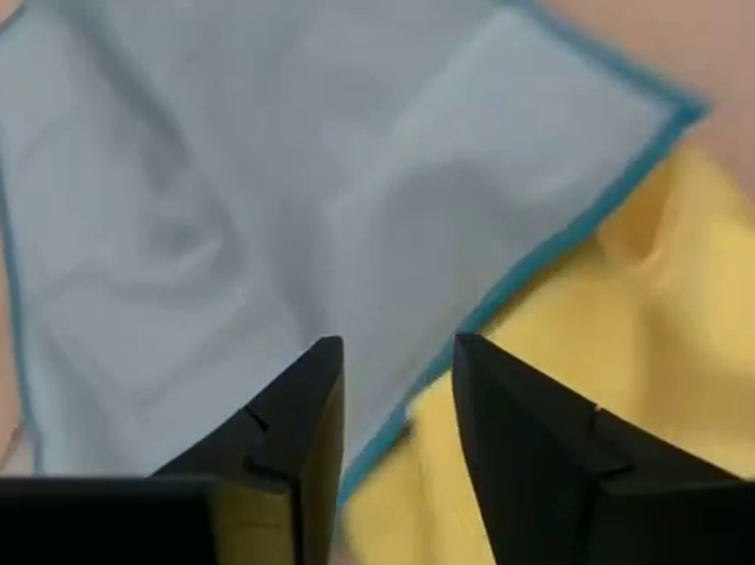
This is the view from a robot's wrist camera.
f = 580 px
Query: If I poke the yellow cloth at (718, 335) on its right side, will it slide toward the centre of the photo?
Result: yes
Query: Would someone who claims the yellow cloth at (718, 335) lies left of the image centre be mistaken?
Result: yes
